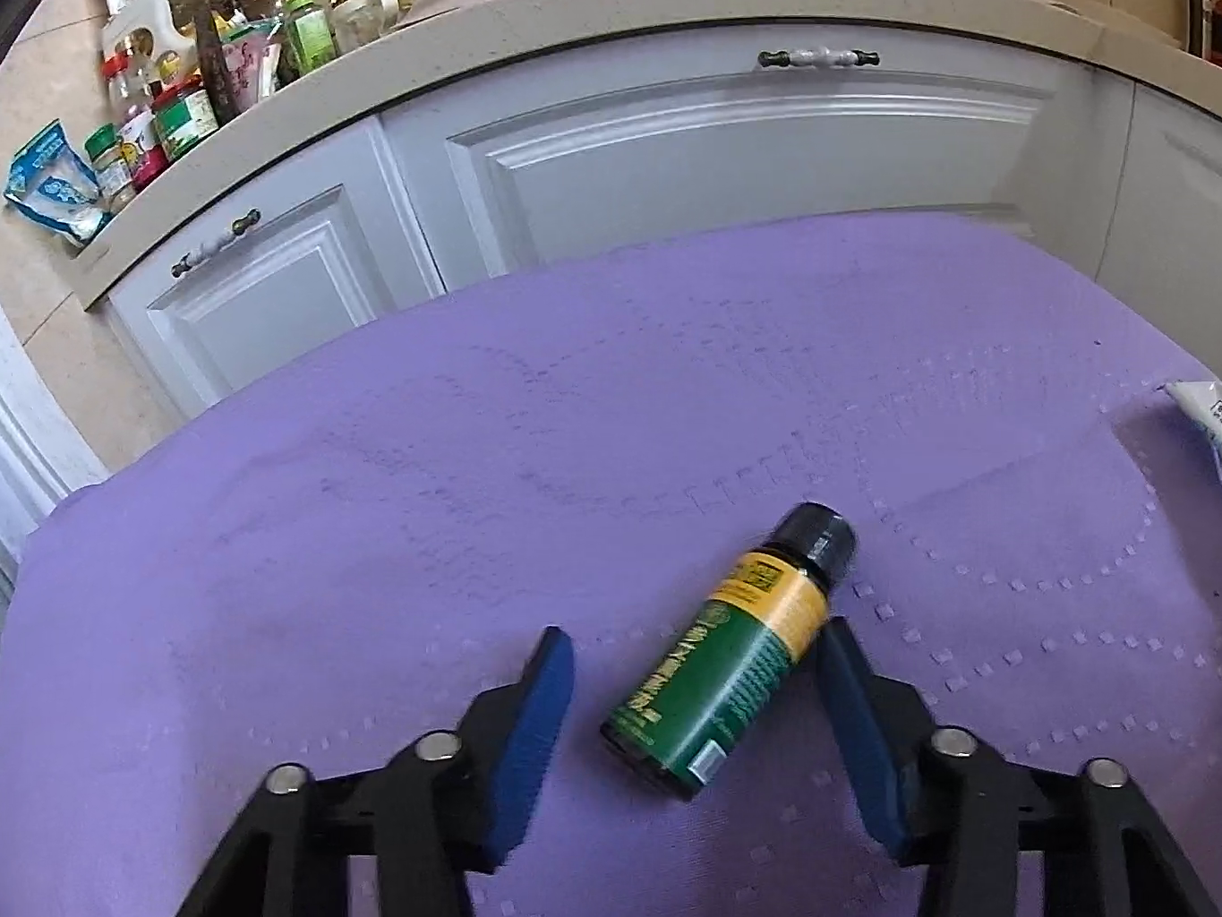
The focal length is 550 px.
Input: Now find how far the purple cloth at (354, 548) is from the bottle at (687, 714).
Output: 12.6 centimeters
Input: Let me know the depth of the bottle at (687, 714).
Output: 9.4 centimeters
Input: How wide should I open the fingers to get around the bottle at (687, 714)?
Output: 2.2 centimeters
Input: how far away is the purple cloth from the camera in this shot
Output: 15.4 centimeters
